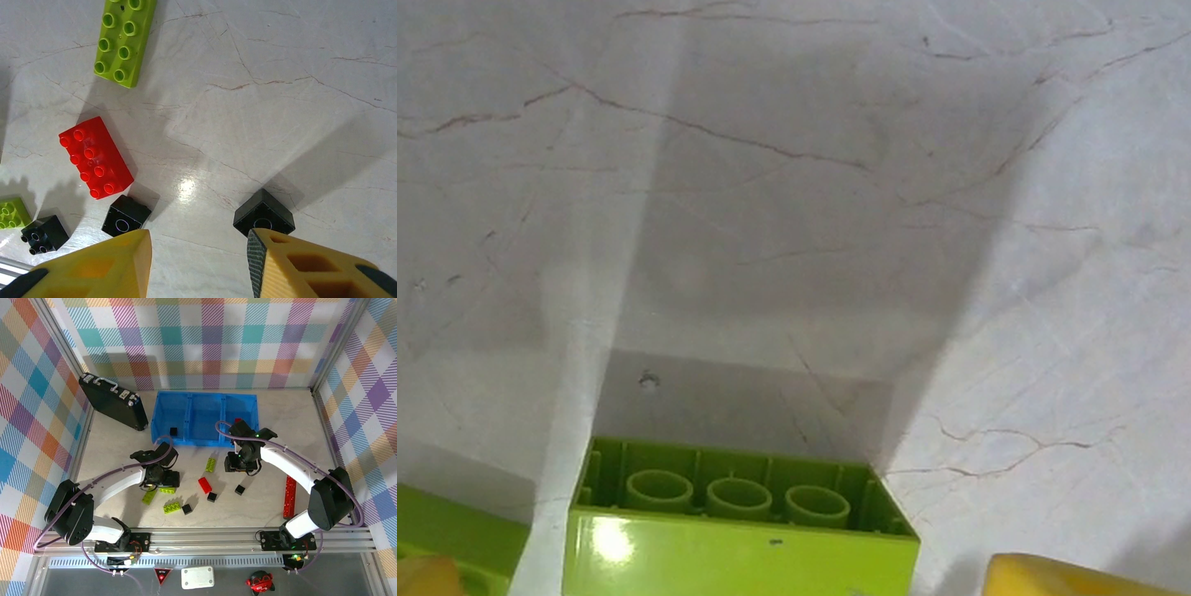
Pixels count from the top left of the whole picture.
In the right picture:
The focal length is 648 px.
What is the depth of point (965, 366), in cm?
14.2
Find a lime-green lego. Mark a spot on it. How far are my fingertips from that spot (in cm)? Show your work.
Where the fingertips would meet: at (720, 591), depth ≈ 9.3 cm
Lime-green lego: at (739, 534), depth ≈ 11.5 cm
Forward = object depth - fingertip depth = 11.5 - 9.3 = 2.2 cm
Right of the fingertips ≈ 0.4 cm
Down from the fingertips ≈ -0.2 cm
Distance = √(forward² + right² + down²) = √(2.2² + 0.4² + (-0.2)²) = 2.2 cm
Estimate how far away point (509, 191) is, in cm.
12.7
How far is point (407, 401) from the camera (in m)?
0.136
